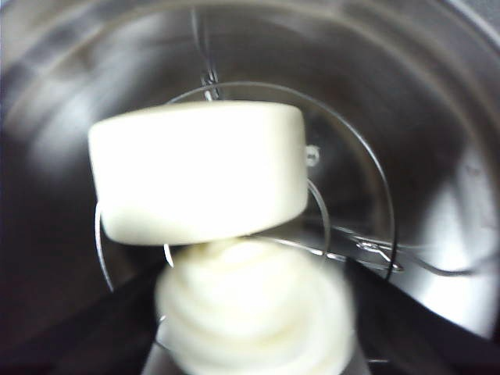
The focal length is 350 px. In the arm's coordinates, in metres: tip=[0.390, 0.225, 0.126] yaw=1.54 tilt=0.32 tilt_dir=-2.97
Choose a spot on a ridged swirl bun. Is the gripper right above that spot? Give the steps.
Ridged swirl bun: pixel (254, 313)
Going straight down, the gripper lands at: (259, 270)
Offset right in the image: about -0.001 m
Offset up in the image: about -0.005 m
Image right, in the arm's axes = (cos(yaw), sin(yaw)) = (cos(1.54), sin(1.54)) = (0.031, 1.000)
Image up, in the arm's axes = (-sin(yaw), cos(yaw)) = (-1.000, 0.031)
Move = offset right * image right + offset up * image up = -0.001 * (0.031, 1.000) + (-0.005) * (-1.000, 0.031) = (0.005, -0.001) m
New position = tip + move = (0.390, 0.225) + (0.005, -0.001) = (0.395, 0.224) m
Distance to move = sqrt(0.005^2 + (-0.001)^2) = 0.005 m
Lined up (within 0.02 m)? 0.005 < 0.02, so yes
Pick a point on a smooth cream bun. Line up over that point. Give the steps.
Smooth cream bun: pixel (196, 173)
Going straight down, the gripper lands at: (259, 270)
Offset right in the image: about -0.014 m
Offset up in the image: about 0.035 m
Image right, in the arm's axes = (cos(yaw), sin(yaw)) = (cos(1.54), sin(1.54)) = (0.031, 1.000)
Image up, in the arm's axes = (-sin(yaw), cos(yaw)) = (-1.000, 0.031)
Move = offset right * image right + offset up * image up = -0.014 * (0.031, 1.000) + 0.035 * (-1.000, 0.031) = (-0.035, -0.013) m
New position = tip + move = (0.390, 0.225) + (-0.035, -0.013) = (0.355, 0.212) m
Distance to move = sqrt((-0.035)^2 + (-0.013)^2) = 0.037 m
Lined up already (within 0.02 m)? 0.037 >= 0.02, so no
